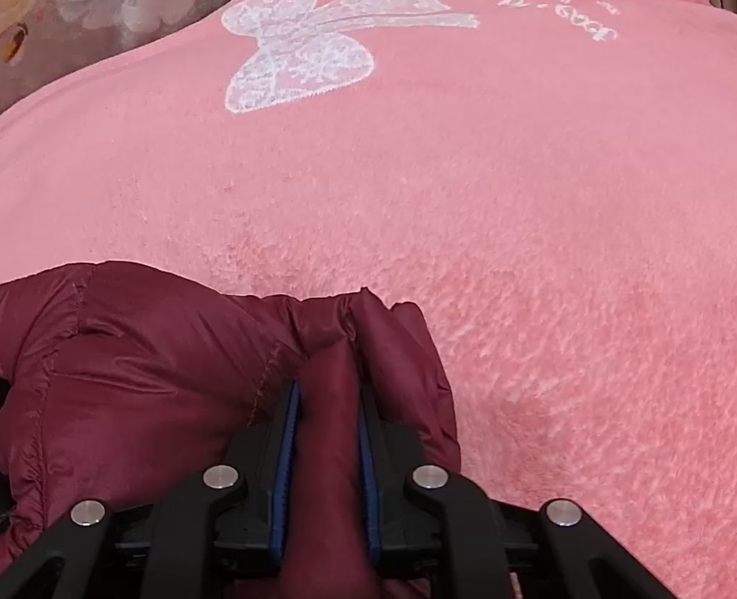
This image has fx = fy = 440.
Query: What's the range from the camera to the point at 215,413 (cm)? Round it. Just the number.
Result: 11
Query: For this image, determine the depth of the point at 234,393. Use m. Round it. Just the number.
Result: 0.12
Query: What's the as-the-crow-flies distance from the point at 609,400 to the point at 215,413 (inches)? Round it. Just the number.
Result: 4
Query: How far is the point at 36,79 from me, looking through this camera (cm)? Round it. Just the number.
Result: 37
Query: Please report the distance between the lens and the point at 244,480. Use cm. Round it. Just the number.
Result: 8
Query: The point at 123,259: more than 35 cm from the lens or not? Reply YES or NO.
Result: NO
